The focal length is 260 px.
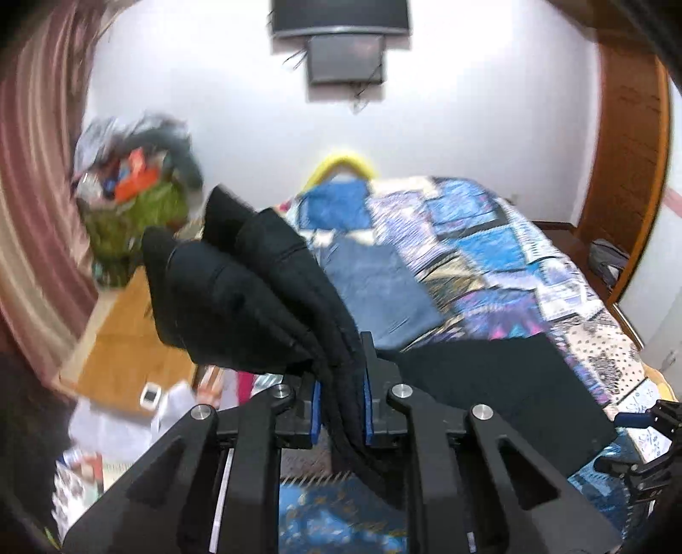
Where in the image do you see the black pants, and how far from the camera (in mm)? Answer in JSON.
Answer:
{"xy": [490, 384], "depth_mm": 222}

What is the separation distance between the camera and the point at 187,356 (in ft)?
1.34

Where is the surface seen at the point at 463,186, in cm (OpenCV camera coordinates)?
(37.1, -27.2, 71.3)

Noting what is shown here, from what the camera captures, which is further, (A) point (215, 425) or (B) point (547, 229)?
(B) point (547, 229)

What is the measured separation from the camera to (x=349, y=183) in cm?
79.8

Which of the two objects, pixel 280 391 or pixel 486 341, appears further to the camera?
pixel 486 341

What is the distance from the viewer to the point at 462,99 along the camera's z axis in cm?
118.4

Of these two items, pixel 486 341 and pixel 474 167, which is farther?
pixel 474 167

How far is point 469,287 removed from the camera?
16.04 inches

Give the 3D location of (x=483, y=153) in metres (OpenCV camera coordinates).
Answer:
(0.916, -0.788, 1.399)

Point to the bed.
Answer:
[533, 264]

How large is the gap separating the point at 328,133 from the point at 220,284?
4.790 feet

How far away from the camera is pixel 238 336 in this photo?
0.289 ft

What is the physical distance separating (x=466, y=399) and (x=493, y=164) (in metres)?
1.75

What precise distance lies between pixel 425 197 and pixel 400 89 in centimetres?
91.4

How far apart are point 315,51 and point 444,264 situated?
1242mm

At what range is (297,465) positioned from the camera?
0.777 feet

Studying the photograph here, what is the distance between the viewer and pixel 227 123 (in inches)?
47.30

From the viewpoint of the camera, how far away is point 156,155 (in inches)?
41.25
